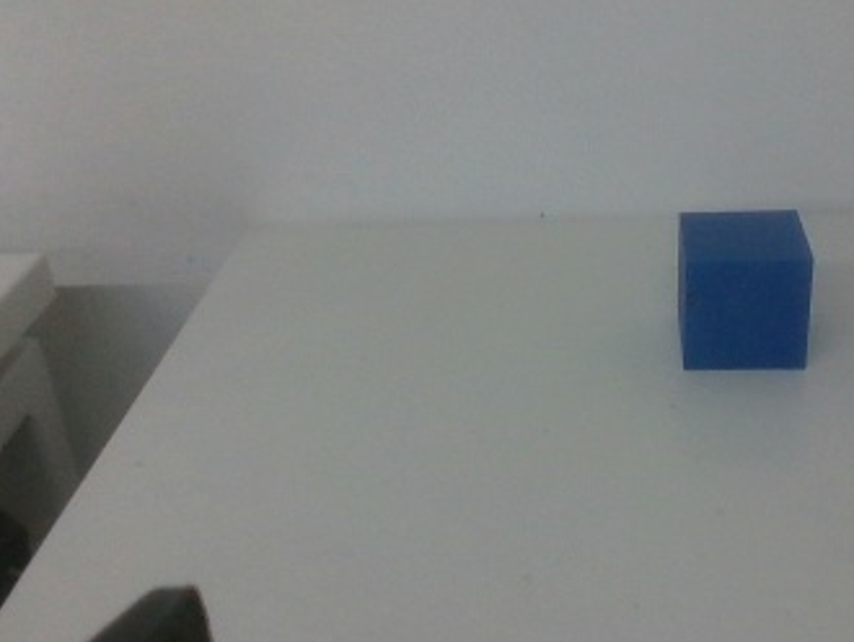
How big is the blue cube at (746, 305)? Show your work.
True size: about 6.4 cm
Opposite edges: (746, 213), (746, 368)
Size in the image = 368 - 213 = 155 px
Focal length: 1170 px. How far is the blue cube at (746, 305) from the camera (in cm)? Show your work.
Distance = focal length * true size / size in the image = 1170 * 6.4 / 155 = 48.3 cm
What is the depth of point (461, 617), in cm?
36.3
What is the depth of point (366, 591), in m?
0.376
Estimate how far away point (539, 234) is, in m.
0.619
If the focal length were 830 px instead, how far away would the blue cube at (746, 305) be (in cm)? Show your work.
Distance = focal length * true size / size in the image = 830 * 6.4 / 155 = 34.3 cm
